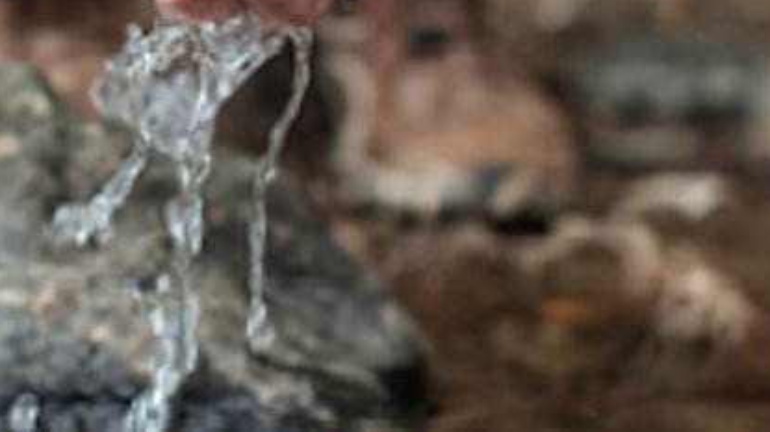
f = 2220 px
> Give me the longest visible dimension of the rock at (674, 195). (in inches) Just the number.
2.4
